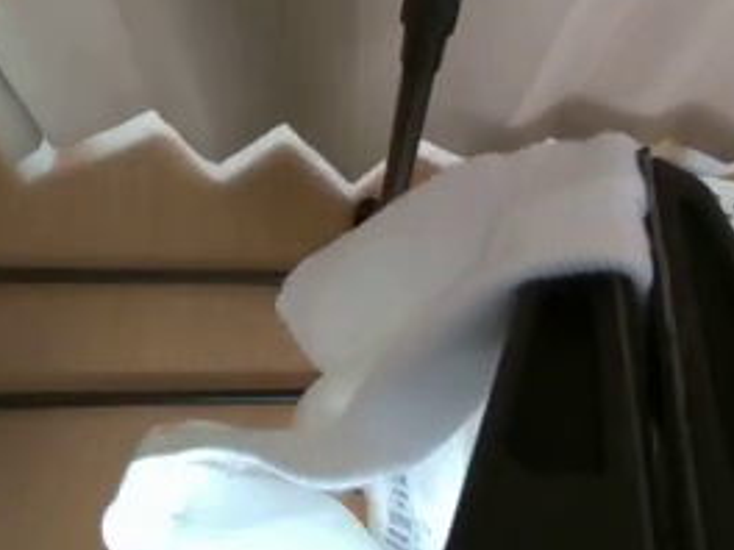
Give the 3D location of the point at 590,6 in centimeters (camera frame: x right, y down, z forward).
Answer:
(24.6, -29.5, 95.9)

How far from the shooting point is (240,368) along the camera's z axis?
1.297 meters

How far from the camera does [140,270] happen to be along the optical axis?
1325 millimetres

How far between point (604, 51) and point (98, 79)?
0.624 metres

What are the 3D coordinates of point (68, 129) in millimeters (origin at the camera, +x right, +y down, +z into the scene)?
(-378, -193, 1284)

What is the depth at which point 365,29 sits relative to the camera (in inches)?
40.29

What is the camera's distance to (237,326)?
1.315m

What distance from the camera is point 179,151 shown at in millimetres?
1388

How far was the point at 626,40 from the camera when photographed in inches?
41.06

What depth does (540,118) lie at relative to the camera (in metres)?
1.237

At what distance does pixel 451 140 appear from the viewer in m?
1.349

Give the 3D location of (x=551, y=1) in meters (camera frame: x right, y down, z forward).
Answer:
(0.203, -0.300, 0.962)

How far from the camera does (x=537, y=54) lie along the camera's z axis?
106.0cm

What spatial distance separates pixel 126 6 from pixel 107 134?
12.83 inches
